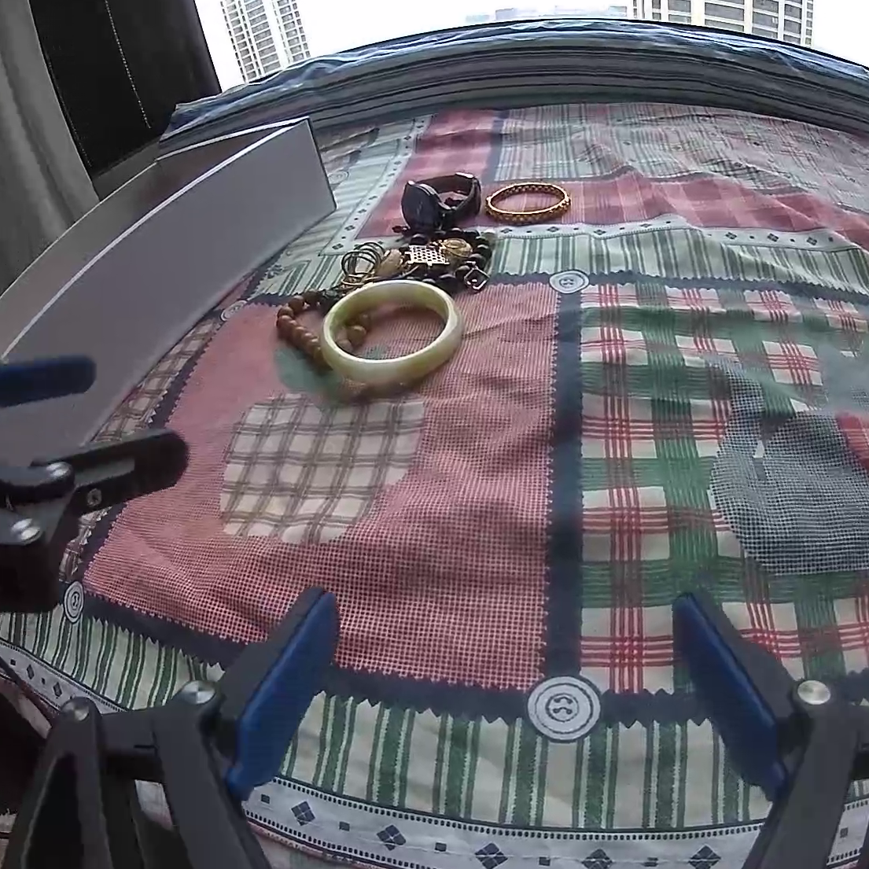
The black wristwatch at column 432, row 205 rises 1.3 inches from the bed.
